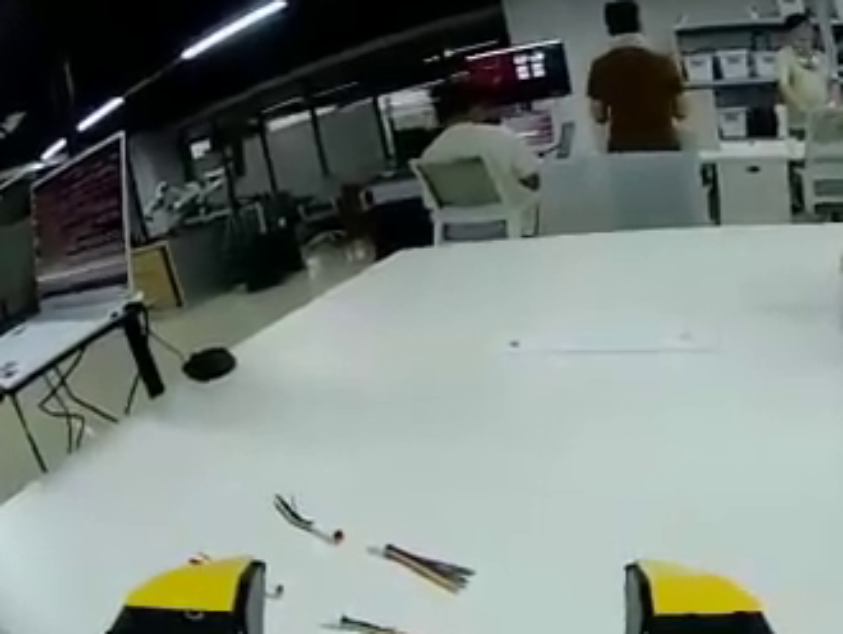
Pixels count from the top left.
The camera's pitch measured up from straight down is 72 degrees.
